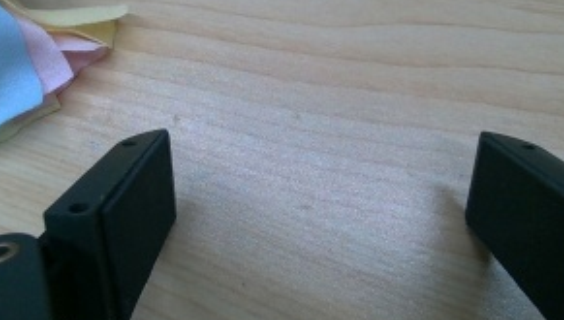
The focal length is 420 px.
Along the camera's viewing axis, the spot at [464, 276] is 9.7 cm out.
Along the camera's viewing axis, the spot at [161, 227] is 8.9 cm out.
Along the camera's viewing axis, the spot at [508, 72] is 12.1 cm out.
